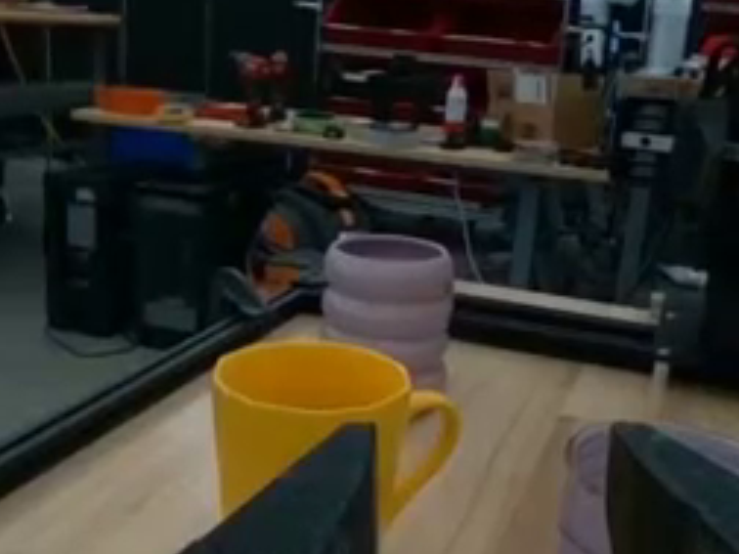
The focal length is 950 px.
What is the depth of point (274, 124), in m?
3.04
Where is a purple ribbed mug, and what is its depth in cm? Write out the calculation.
Location: (388, 271)
Edge pixels: (323, 303), (448, 315)
Size in pixels = √((448 - 323)² + (315 - 303)²) = 126 px
True size ≈ 8.4 cm
Distance from the camera = focal length · true size / size in pixels = 950 · 8.4 / 126 = 63.3 cm
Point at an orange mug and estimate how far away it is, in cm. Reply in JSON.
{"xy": [282, 423], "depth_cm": 39.5}
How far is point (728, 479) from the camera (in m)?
0.09
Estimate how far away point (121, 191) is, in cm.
296.4
